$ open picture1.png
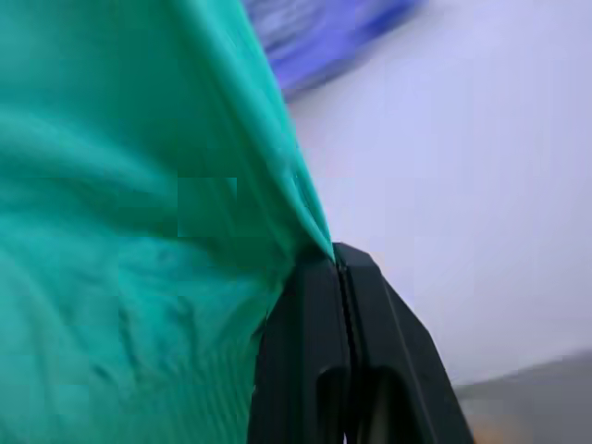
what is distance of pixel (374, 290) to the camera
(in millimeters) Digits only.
72
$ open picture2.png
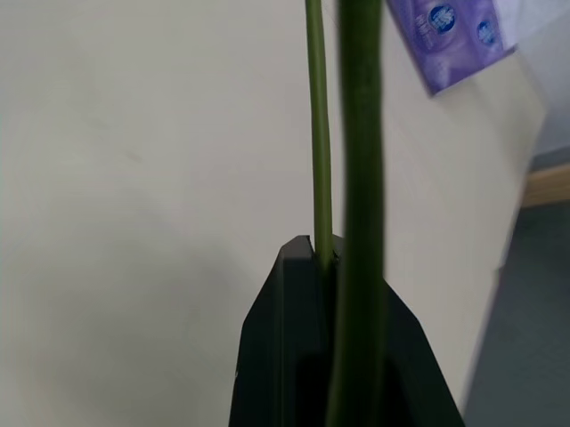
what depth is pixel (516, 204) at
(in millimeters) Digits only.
439
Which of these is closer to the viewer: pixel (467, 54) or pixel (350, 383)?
pixel (350, 383)
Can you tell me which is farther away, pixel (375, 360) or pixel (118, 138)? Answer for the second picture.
pixel (118, 138)
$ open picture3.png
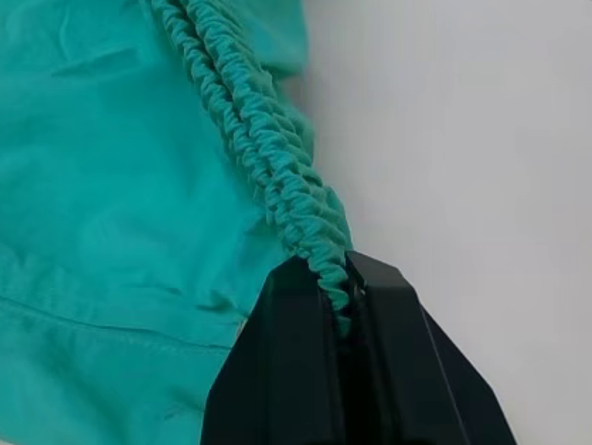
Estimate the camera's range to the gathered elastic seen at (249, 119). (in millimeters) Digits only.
91
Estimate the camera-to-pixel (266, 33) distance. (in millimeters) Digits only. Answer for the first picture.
347
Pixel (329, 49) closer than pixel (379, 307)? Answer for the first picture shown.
nope
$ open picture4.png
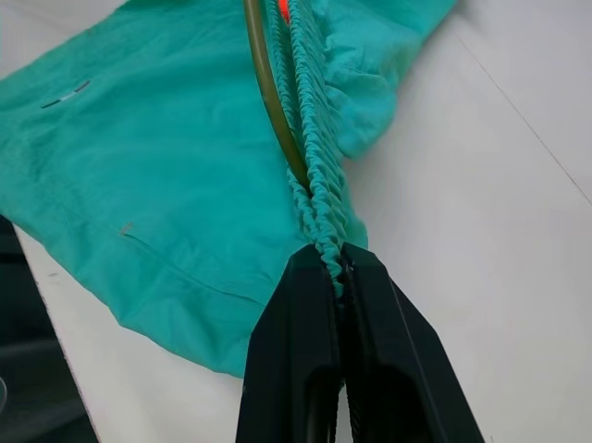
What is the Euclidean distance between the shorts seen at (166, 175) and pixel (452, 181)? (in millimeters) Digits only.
200
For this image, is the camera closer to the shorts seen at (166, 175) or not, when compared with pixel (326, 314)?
nope
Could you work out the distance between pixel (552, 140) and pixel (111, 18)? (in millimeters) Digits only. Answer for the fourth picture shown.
356
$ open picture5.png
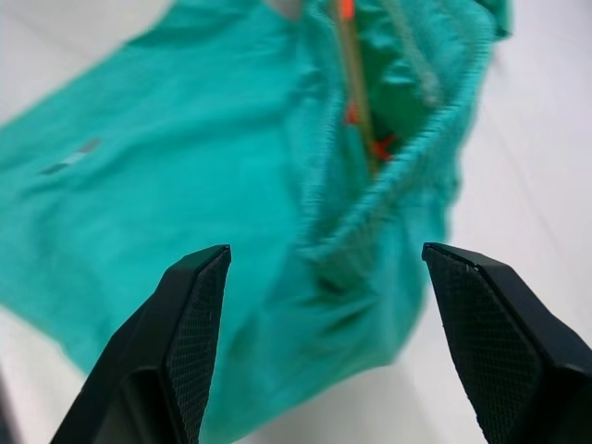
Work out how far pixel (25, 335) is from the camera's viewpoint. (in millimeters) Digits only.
186
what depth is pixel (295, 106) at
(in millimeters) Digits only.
250
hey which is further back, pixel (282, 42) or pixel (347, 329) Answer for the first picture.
pixel (282, 42)
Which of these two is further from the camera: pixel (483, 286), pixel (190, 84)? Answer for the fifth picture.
pixel (190, 84)
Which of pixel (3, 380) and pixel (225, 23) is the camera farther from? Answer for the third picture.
pixel (3, 380)
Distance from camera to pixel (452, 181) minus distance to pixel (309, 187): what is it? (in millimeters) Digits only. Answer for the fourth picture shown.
173
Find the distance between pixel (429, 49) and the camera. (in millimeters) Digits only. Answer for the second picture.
342
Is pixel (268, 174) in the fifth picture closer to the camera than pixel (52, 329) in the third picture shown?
nope
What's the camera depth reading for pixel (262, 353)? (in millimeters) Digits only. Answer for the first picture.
64
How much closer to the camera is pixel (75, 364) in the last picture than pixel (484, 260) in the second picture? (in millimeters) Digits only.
163
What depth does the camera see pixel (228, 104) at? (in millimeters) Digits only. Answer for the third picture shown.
95
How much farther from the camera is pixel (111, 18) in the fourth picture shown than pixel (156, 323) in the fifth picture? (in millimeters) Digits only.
188
